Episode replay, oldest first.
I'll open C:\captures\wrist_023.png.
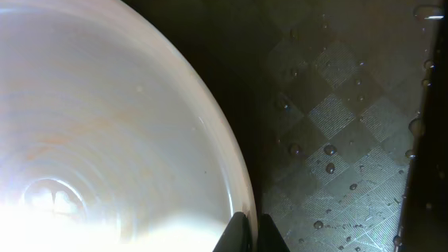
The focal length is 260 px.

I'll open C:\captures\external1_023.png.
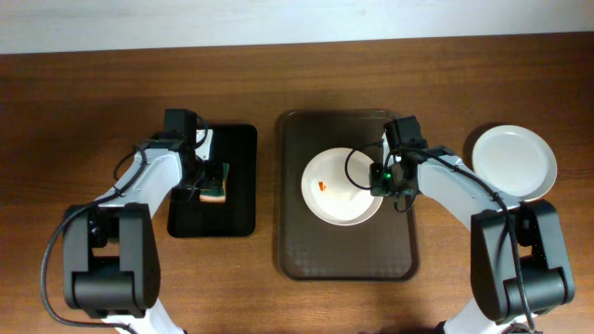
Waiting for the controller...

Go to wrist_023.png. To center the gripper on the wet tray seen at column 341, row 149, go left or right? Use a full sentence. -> Compared with the jaws, the wet tray seen at column 341, row 149 is off to the right.
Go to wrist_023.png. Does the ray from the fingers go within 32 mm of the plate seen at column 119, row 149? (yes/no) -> No.
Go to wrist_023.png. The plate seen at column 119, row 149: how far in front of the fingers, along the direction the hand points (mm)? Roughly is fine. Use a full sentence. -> Projected onto the approach axis, the distance from the fingertips to the plate seen at column 119, row 149 comes to 18 mm.
